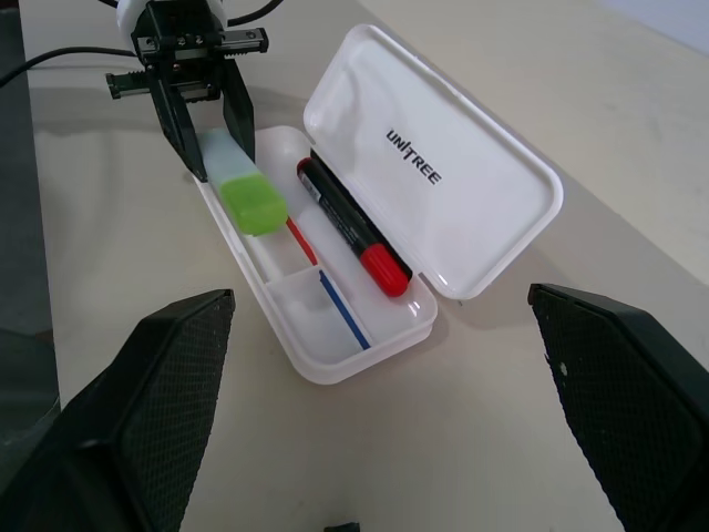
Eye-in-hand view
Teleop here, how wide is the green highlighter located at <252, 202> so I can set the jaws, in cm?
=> 3.0 centimeters
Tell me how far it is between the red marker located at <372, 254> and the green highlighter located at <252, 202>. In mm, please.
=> 79 millimeters
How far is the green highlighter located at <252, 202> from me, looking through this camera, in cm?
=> 25.6 centimeters
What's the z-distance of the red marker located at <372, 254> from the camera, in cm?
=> 27.4 centimeters
